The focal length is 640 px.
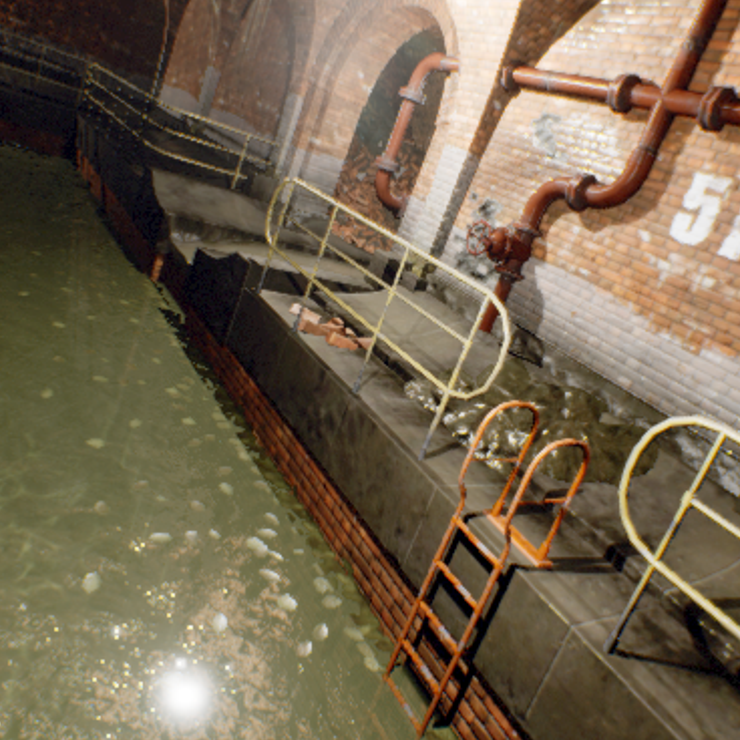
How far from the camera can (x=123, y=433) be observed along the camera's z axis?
36.1 feet

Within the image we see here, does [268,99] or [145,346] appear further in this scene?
[268,99]

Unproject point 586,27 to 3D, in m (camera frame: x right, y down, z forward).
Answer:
(2.31, -3.67, 6.49)

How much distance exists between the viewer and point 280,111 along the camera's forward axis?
1224cm

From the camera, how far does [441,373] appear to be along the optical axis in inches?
246

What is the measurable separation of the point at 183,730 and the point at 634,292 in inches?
249

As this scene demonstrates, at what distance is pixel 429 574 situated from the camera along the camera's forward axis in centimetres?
421

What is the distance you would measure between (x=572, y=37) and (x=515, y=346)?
343 centimetres

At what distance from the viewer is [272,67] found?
41.8ft

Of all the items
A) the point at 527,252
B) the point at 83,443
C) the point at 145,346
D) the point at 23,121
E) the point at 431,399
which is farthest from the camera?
the point at 23,121

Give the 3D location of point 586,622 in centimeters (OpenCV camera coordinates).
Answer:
(117, 134, 355)

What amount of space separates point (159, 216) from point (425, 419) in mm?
6413

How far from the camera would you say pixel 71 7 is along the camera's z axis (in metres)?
17.0

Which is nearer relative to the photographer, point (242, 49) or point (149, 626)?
point (149, 626)

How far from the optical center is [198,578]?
751 centimetres

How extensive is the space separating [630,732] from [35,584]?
26.4ft

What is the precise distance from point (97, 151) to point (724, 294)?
43.6 feet

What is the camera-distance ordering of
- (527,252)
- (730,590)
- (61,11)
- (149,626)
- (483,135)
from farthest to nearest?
(61,11)
(149,626)
(483,135)
(527,252)
(730,590)

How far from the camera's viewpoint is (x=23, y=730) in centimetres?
728

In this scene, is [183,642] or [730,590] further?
[183,642]

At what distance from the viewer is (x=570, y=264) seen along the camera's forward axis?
253 inches

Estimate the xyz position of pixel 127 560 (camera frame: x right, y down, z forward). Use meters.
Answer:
(-3.21, 2.48, 8.98)

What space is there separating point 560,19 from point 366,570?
6.00 metres
